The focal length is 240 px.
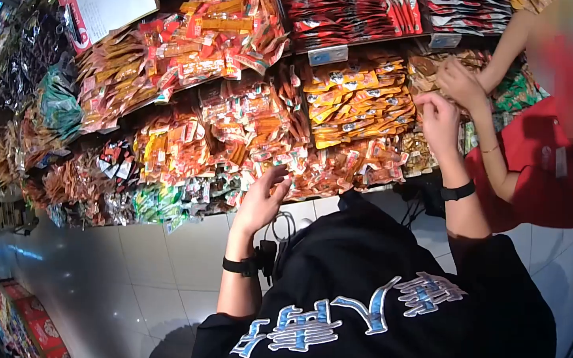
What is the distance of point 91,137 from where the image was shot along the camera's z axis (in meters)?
0.699

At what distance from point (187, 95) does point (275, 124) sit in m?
0.271

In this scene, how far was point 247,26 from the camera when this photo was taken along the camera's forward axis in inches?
16.06

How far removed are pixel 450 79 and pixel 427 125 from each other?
6.02 inches

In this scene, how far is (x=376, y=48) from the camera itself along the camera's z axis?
0.542m

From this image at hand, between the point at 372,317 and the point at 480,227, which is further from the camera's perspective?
the point at 480,227

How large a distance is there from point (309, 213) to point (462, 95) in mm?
1218

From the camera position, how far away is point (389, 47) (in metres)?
0.540

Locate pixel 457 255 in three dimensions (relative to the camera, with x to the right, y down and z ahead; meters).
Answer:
(0.311, 0.148, 0.350)

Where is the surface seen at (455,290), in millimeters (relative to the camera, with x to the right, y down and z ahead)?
(187, 129, 202)

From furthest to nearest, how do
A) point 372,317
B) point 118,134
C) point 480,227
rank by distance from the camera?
point 118,134, point 480,227, point 372,317

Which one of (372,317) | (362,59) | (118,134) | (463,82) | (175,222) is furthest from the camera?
(175,222)

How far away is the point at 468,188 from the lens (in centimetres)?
34.7

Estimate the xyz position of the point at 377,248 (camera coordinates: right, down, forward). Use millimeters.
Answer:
(144, 113, 361)

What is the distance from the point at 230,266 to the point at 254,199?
0.415 ft

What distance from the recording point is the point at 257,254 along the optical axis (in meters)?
0.430

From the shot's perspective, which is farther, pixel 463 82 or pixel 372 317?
pixel 463 82

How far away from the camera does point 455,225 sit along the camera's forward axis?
0.361 meters

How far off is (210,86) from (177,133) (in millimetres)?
173

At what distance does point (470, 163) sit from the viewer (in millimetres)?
696

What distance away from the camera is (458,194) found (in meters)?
0.344

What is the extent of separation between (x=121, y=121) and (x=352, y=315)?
2.882 feet
